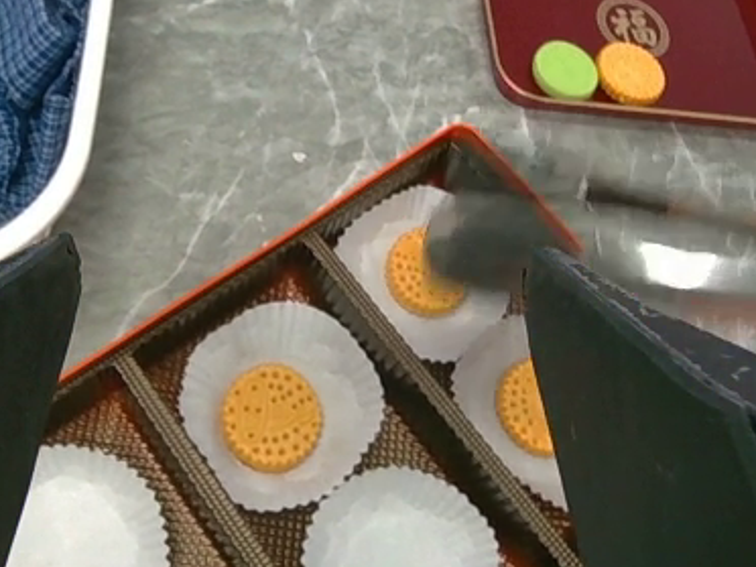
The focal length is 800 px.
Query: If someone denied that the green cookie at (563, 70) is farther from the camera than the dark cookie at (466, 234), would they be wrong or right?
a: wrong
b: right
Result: a
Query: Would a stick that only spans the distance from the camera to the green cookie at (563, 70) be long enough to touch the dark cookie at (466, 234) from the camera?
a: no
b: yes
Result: b
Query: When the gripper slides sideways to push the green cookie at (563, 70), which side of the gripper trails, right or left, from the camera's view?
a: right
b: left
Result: b
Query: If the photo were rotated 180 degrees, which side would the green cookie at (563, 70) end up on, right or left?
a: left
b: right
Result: a
